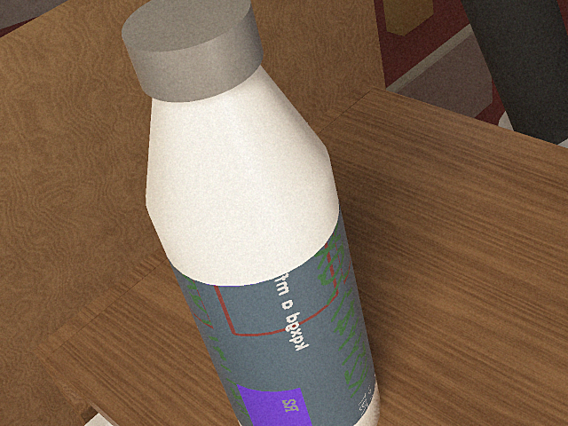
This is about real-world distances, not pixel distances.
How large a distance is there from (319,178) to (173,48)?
51 mm

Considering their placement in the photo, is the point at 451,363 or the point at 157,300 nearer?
the point at 451,363

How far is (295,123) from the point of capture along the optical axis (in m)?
0.19

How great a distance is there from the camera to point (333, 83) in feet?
3.06

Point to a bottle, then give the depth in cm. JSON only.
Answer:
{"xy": [250, 219], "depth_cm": 18.5}

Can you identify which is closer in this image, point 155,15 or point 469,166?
point 155,15

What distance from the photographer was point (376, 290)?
0.31 m

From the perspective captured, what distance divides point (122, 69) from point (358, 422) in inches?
21.20

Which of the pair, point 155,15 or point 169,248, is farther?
point 169,248

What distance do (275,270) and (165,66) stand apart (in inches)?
2.32

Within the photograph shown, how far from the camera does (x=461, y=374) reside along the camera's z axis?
0.27 meters

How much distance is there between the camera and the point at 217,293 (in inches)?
7.92

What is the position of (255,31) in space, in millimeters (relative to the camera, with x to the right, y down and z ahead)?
(-6, -41, 175)

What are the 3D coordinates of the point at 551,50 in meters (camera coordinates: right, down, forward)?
(0.189, -0.115, 0.550)

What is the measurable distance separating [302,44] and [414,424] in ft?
2.17

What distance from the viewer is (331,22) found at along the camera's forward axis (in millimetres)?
890

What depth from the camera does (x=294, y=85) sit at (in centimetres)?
88.7

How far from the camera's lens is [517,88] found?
0.57 metres
